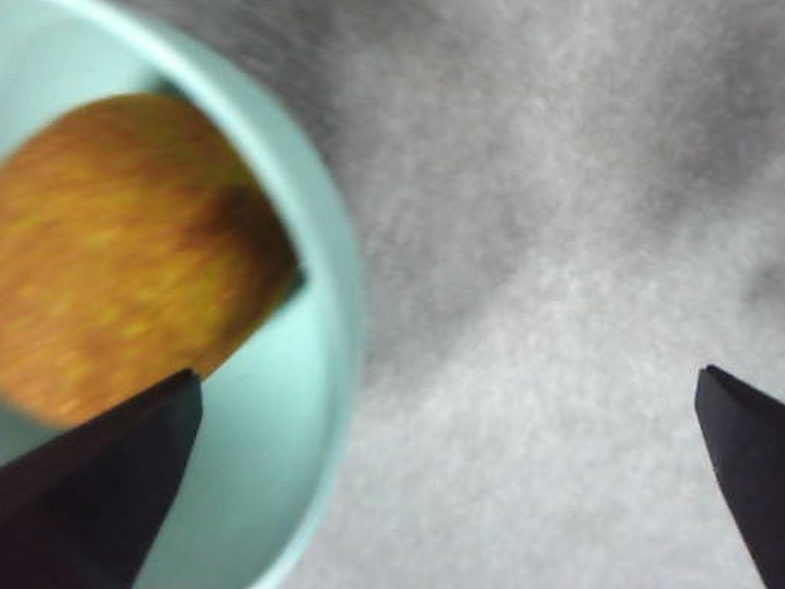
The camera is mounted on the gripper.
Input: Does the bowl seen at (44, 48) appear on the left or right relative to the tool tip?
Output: Left.
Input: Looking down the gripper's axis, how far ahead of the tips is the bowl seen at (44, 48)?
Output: About 0.028 meters.
